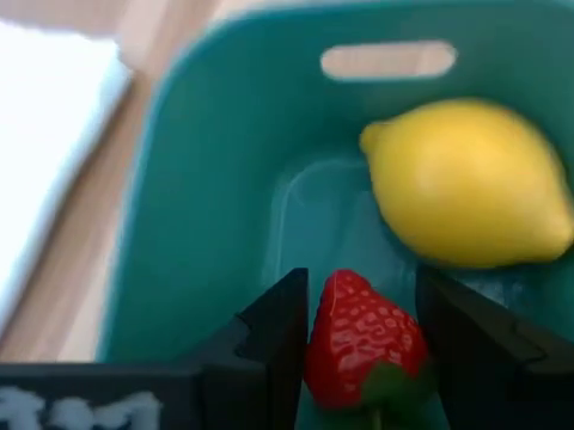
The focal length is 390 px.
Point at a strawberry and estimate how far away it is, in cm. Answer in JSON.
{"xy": [358, 344], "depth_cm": 8.7}
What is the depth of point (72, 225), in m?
0.16
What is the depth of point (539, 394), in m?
0.05
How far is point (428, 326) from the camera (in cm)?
9.3
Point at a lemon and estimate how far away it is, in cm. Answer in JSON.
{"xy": [465, 180], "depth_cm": 9.0}
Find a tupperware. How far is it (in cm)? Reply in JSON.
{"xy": [190, 179], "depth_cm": 10.1}
